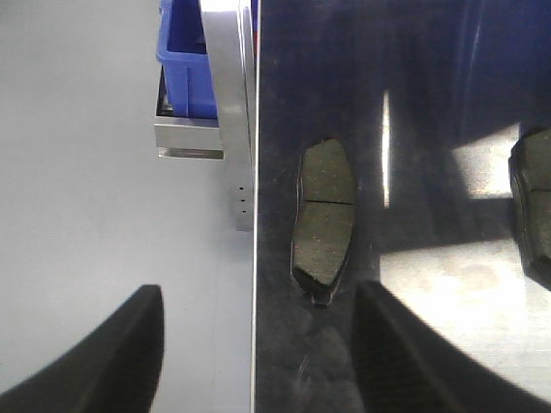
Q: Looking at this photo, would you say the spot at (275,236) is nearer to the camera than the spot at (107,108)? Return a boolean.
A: True
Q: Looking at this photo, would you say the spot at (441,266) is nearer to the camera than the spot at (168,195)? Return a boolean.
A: True
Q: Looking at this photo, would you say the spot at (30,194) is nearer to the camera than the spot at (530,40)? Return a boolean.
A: False
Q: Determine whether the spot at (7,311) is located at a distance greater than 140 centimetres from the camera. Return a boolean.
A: False
